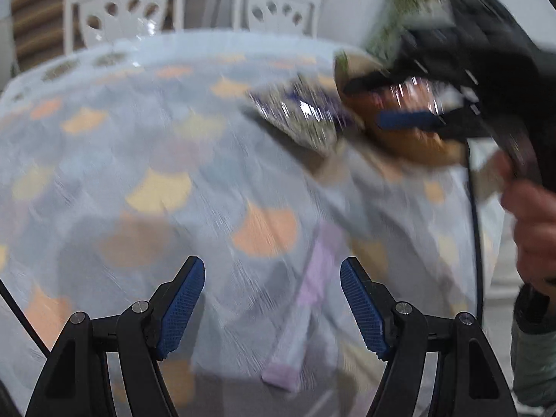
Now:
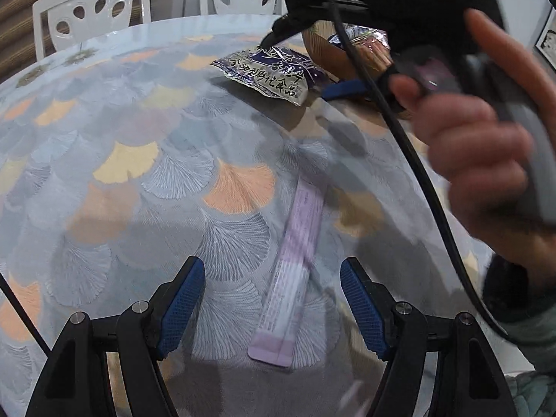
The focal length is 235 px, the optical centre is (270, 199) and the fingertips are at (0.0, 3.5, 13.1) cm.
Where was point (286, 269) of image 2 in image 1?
[301, 310]
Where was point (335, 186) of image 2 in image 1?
[351, 234]
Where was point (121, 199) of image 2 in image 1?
[153, 228]
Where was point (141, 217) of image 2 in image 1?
[172, 249]
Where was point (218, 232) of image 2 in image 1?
[244, 271]
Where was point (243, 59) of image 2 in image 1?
[276, 94]
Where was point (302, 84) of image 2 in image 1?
[331, 131]
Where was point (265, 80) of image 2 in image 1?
[297, 122]
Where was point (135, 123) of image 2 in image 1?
[168, 149]
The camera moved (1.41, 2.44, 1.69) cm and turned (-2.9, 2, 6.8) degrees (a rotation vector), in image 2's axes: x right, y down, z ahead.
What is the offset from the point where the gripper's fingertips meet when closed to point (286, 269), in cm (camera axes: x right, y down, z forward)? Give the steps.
Match in image 1: (301, 310)
Lens distortion: too large to triangulate
Estimated depth ≈ 13.8 cm
Right of the camera = (x − centre x) × depth ÷ focal length = (286 − 270) × 13.8 ÷ 235 = 0.9 cm
Down from the camera = (y − centre y) × depth ÷ focal length = (269 − 199) × 13.8 ÷ 235 = 4.1 cm
Offset = (right, down, depth) − fingertips = (0.9, 4.1, 13.8) − (0.0, 3.5, 13.1) = (0.9, 0.6, 0.7) cm
If I closed now, would that point be between the fingertips? maybe
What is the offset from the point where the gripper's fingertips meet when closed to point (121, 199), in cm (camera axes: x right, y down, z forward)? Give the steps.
Match in image 1: (153, 228)
Lens distortion: too large to triangulate
Estimated depth ≈ 13.6 cm
Right of the camera ≈ -10.1 cm
Down from the camera ≈ 0.0 cm
Offset = (right, down, depth) − fingertips = (-10.1, 0.0, 13.6) − (0.0, 3.5, 13.1) = (-10.1, -3.5, 0.5) cm
If I closed now, would that point be between the fingertips? no
